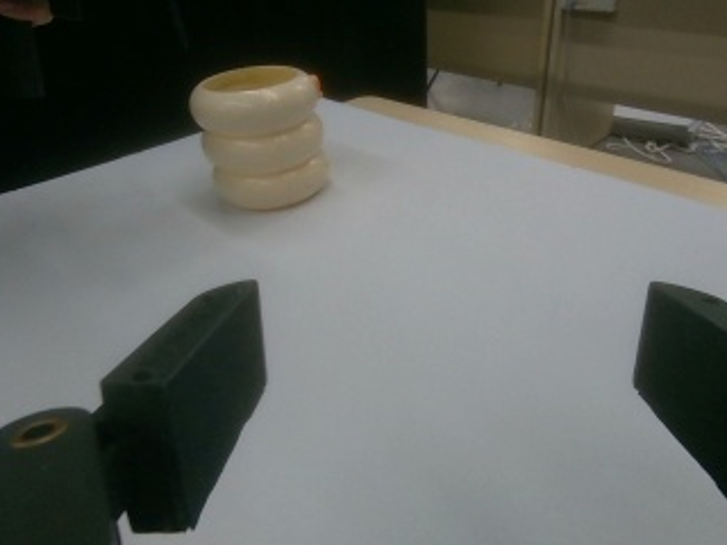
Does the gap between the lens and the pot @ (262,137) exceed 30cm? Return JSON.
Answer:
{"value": true}
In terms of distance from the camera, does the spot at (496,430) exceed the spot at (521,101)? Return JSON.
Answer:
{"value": false}
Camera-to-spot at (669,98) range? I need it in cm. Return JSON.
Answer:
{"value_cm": 140.2}
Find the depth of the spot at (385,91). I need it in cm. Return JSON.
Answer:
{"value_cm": 145.8}
